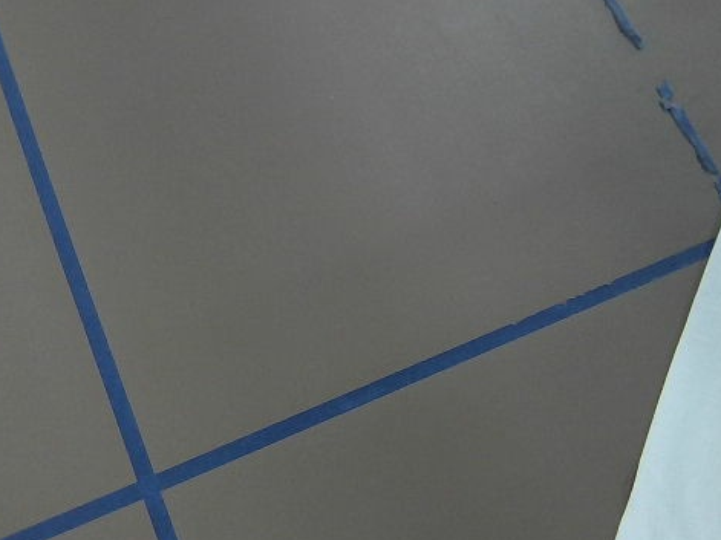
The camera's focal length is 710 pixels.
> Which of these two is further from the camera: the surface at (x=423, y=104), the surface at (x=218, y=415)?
surface at (x=423, y=104)
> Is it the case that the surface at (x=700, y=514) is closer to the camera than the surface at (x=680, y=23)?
yes
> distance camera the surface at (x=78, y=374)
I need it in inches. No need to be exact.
16
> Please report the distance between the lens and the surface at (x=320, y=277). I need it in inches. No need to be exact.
17
